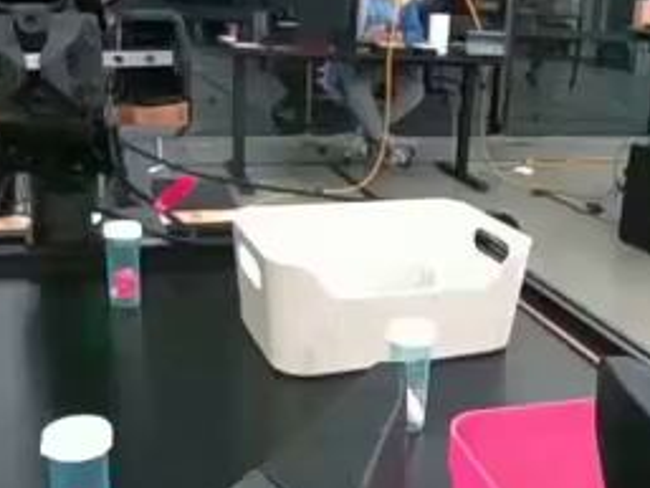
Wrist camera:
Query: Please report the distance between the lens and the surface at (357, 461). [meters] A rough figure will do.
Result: approximately 0.08 meters
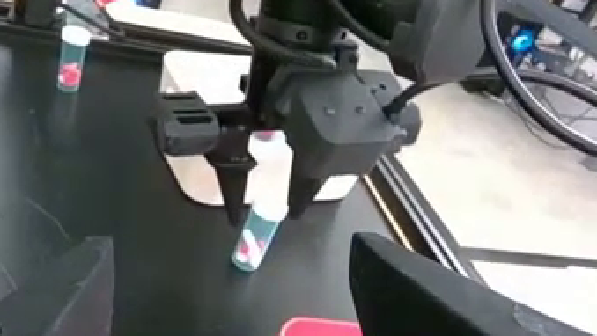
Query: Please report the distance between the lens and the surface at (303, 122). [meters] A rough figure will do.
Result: approximately 0.32 meters
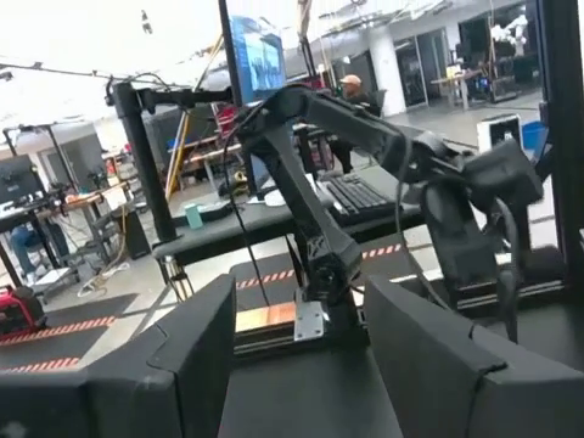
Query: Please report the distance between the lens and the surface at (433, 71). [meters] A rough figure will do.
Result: approximately 5.25 meters
